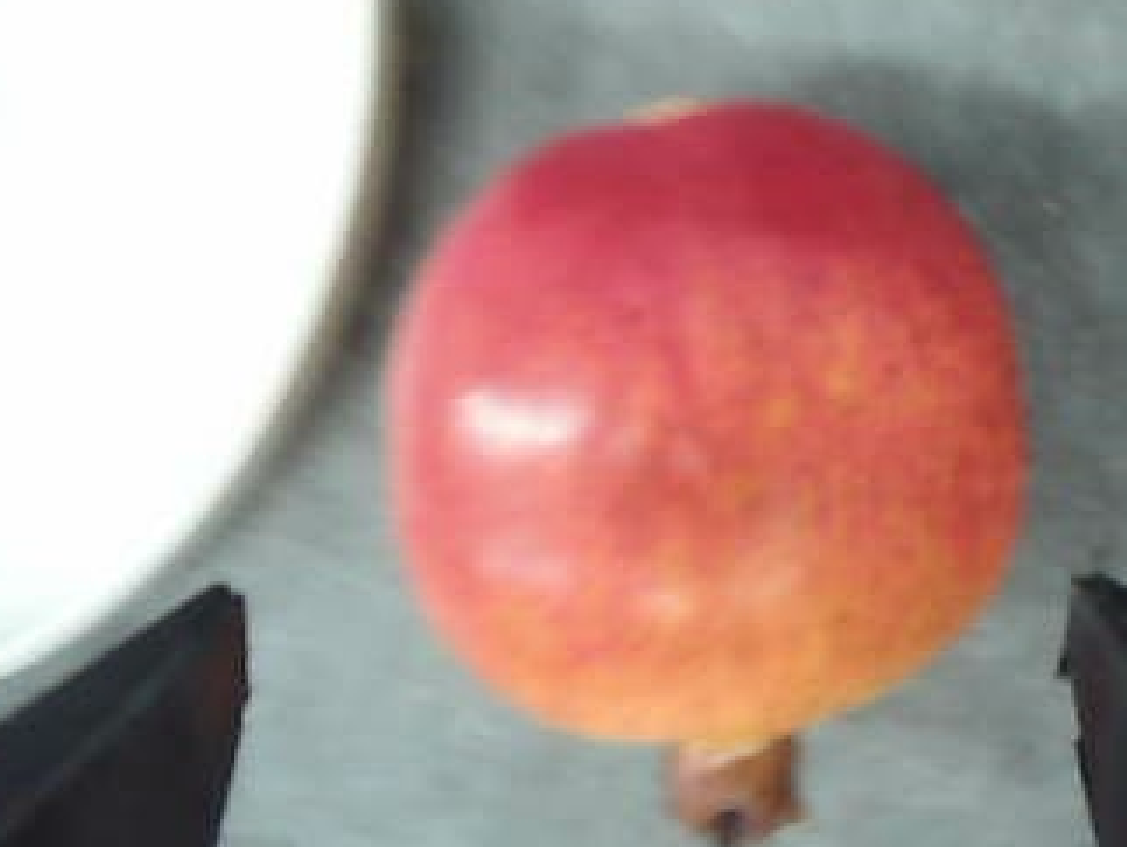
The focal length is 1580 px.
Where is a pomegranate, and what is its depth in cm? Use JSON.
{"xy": [712, 421], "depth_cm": 16.0}
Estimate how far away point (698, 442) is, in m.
0.16
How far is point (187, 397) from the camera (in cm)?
28.0
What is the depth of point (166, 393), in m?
0.28
